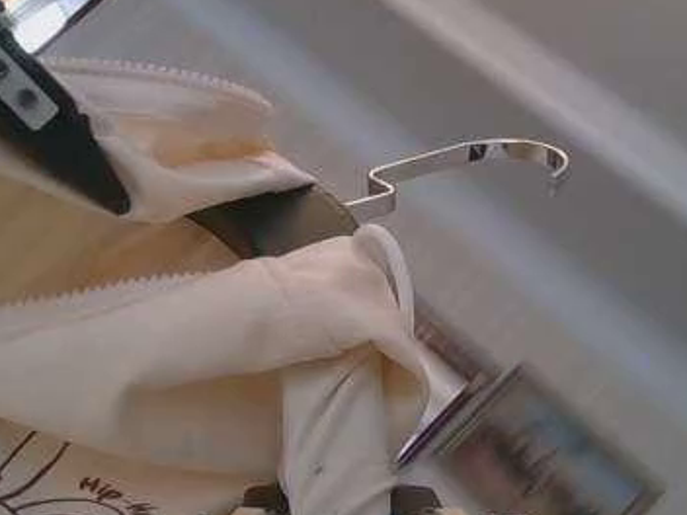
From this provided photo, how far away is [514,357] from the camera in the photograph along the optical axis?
309.9 cm

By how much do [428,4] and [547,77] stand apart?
493 millimetres

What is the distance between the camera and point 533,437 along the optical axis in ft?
9.76

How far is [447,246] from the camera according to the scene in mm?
3308

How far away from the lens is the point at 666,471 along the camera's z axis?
2860 mm

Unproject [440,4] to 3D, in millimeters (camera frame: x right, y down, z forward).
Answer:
(327, -866, 2747)

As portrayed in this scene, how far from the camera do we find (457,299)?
3.20 metres

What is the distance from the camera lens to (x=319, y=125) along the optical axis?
140.09 inches

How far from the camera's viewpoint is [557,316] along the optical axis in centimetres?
315.9

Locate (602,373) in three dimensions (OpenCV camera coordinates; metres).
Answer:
(1.013, 0.461, 3.043)

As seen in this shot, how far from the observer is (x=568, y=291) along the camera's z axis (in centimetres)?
317.1

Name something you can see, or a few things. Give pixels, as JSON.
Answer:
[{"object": "hook", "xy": [420, 164]}]
